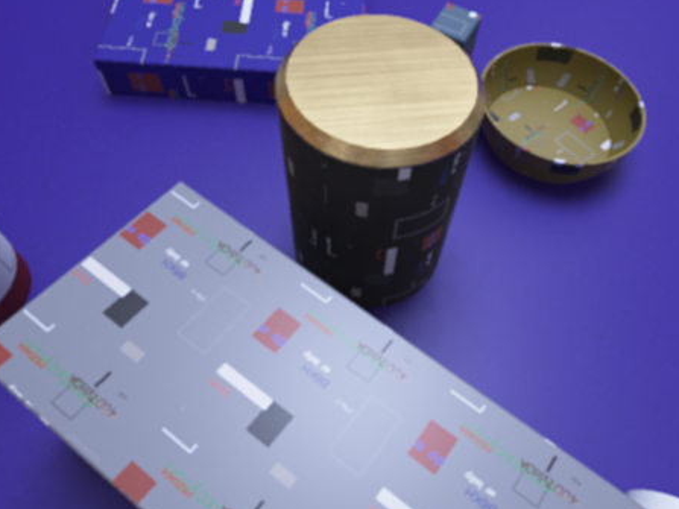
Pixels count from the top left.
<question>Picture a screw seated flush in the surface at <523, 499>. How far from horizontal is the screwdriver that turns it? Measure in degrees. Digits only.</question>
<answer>90</answer>
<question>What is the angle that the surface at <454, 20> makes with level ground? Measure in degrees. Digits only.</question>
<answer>0</answer>
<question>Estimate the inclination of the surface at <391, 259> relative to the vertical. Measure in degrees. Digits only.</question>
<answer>0</answer>
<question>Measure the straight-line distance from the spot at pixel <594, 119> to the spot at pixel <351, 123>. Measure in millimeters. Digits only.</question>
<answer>220</answer>
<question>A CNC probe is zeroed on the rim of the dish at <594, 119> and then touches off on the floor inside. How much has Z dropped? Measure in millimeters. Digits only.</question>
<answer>25</answer>
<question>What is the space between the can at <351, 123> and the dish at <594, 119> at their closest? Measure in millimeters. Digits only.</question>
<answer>53</answer>
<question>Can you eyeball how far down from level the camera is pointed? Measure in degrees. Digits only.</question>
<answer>58</answer>
